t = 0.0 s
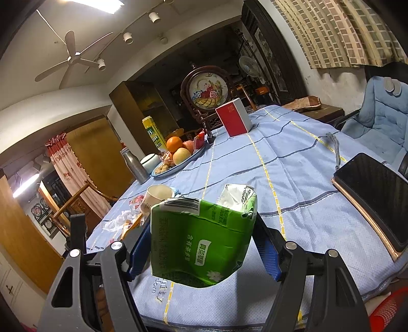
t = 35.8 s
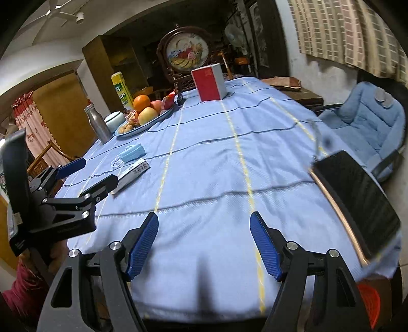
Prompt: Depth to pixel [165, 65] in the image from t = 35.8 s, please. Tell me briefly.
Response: It's about 57.7 centimetres away.

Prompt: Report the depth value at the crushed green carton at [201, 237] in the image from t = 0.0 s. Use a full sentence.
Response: The camera is 8.9 centimetres from the crushed green carton at [201, 237] in the image from t = 0.0 s.

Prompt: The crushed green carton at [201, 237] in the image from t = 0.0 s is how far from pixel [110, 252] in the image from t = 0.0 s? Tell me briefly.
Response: Around 5.4 centimetres, point to point.

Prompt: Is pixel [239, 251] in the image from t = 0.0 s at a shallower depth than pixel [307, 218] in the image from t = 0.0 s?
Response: Yes

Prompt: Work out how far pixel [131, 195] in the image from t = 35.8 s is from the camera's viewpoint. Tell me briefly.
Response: It's roughly 29.4 centimetres from the lens.

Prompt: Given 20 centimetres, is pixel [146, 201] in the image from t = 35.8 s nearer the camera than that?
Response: No

